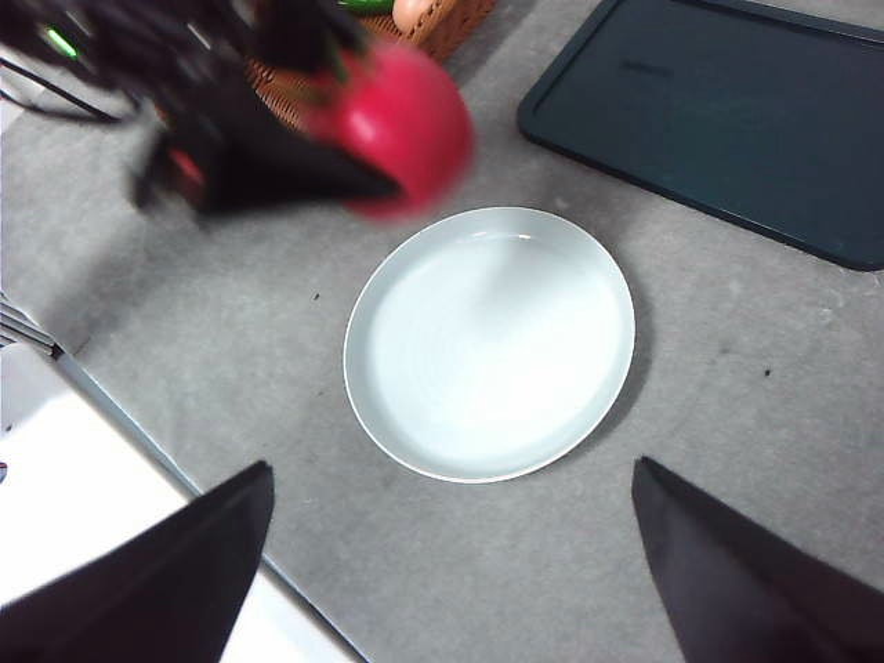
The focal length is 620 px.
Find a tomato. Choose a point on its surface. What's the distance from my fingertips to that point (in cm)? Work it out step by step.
Where the fingertips would meet: at (457, 479), depth ≈ 12.3 cm
Tomato: at (397, 113), depth ≈ 23.3 cm
Ahead = object depth - fingertip depth = 23.3 - 12.3 = 11.0 cm
Right of the fingertips ≈ -2.2 cm
Down from the fingertips ≈ -11.0 cm
Distance = sqrt(ahead^2 + right^2 + down^2) = sqrt(11.0^2 + (-2.2)^2 + (-11.0)^2) = 15.7 cm
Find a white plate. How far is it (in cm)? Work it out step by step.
Location: (492, 328)
Edges: (346, 344), (633, 344)
Size in pixels = 633 - 346 = 287 px
Actual size ≈ 18.5 cm
Depth = focal length * actual size / size in pixels = 620 * 18.5 / 287 = 40.0 cm
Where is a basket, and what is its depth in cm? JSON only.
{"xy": [446, 24], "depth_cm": 48.8}
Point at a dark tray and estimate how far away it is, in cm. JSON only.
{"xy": [741, 109], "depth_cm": 41.2}
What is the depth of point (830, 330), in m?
0.343
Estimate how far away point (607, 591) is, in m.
0.324
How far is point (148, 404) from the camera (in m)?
0.468
